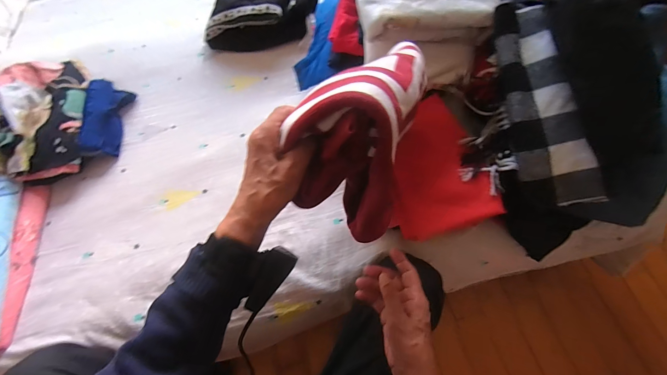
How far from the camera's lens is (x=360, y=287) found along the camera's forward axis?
421 millimetres

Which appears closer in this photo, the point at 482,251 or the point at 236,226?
the point at 236,226

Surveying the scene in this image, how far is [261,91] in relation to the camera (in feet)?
2.475

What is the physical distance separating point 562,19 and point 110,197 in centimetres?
91.0

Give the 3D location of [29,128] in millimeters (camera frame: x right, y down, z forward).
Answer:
(-675, -130, 628)

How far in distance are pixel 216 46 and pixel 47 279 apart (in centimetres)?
66.4

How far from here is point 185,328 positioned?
0.836 feet

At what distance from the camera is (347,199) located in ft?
1.279

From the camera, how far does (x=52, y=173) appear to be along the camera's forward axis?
2.027ft

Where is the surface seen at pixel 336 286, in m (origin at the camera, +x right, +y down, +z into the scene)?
(0.006, 0.189, 0.542)

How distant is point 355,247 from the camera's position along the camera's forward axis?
0.557 metres

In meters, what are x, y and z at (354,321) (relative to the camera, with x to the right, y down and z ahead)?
(0.036, 0.226, 0.477)

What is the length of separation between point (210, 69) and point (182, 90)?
0.095 metres

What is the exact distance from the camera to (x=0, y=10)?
873 mm

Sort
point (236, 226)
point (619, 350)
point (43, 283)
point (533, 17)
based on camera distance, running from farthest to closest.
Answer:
point (619, 350)
point (43, 283)
point (533, 17)
point (236, 226)

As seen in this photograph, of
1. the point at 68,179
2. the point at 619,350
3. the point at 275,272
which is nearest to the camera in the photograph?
the point at 275,272

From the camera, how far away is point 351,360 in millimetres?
449

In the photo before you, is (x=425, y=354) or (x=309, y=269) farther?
(x=309, y=269)

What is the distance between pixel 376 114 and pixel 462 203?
0.292m

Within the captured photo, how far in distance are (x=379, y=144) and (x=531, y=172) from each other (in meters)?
0.309

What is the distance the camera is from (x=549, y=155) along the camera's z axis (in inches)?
16.89

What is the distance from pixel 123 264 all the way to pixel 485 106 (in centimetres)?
76.3

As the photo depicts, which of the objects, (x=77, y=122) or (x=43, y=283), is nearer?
(x=43, y=283)
